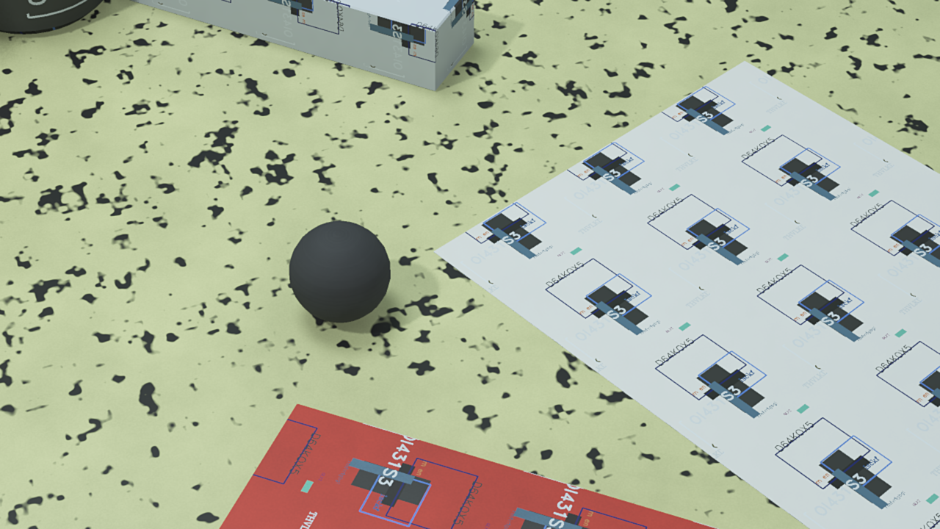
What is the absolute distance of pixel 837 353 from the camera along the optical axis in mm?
792

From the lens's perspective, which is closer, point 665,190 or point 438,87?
point 665,190

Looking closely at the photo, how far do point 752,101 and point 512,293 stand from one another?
181mm

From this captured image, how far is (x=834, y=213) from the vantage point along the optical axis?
0.86 meters

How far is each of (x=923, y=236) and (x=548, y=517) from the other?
0.25 m

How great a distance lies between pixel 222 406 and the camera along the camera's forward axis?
0.77 m

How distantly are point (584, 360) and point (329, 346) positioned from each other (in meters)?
0.11

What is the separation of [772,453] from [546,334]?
0.11 m

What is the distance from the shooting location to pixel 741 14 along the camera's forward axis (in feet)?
3.19

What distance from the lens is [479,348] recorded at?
31.18 inches

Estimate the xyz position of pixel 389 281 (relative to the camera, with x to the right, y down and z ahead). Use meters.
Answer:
(-0.034, 0.007, 0.793)

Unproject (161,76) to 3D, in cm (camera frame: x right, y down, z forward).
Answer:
(-15.2, -9.3, 92.9)

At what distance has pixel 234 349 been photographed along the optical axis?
2.593 ft

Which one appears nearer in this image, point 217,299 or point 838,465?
point 838,465

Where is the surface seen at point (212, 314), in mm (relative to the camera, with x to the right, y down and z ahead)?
(-110, 21, 805)

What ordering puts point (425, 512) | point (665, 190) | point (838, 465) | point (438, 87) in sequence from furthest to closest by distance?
point (438, 87), point (665, 190), point (838, 465), point (425, 512)

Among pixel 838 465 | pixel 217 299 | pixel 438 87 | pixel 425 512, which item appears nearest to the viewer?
pixel 425 512

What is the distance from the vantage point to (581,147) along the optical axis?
891 millimetres

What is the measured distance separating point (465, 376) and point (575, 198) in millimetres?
124

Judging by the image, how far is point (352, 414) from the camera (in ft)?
2.51

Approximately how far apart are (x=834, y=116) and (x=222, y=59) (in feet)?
0.99

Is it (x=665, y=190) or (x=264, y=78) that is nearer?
(x=665, y=190)

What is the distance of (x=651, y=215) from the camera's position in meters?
0.85
